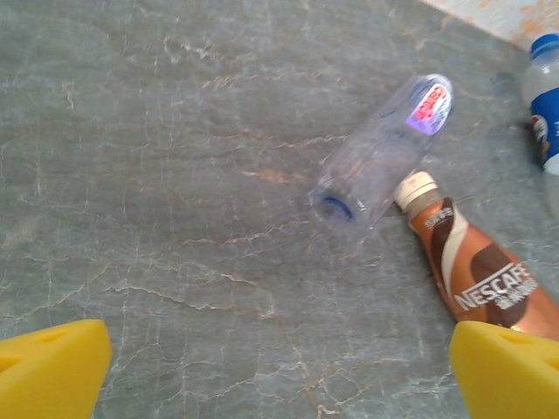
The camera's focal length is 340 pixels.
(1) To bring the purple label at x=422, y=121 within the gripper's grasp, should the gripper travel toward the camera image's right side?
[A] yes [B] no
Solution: [A] yes
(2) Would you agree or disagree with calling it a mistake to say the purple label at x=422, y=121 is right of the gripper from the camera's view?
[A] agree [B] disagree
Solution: [B] disagree
